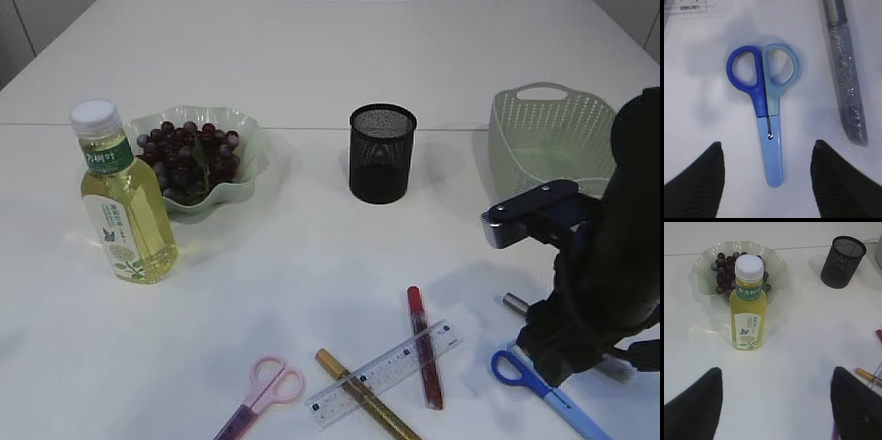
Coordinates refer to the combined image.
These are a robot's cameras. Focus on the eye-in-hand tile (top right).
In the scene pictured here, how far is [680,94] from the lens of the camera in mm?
173

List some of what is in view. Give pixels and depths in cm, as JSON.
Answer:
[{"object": "silver glitter glue pen", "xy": [846, 72], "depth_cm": 16.1}, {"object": "blue scissors", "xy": [766, 109], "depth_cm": 17.3}]

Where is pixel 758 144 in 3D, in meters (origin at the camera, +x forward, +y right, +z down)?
(0.190, -0.013, 0.030)

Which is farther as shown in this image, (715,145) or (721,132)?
(721,132)

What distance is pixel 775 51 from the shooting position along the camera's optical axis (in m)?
0.164

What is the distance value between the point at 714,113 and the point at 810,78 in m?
0.081

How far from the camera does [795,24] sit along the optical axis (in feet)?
0.518

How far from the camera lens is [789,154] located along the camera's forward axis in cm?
19.4

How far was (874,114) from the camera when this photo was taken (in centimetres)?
18.4

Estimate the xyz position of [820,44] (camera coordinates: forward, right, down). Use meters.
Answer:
(0.163, 0.035, -0.048)

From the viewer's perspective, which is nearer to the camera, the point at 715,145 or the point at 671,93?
the point at 715,145

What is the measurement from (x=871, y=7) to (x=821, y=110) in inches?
3.23

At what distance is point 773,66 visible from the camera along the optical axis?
0.550 ft

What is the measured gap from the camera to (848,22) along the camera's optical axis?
0.159m

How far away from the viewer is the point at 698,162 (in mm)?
93

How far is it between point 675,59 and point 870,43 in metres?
0.145

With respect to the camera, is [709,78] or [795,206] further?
[795,206]

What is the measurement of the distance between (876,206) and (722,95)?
0.134m
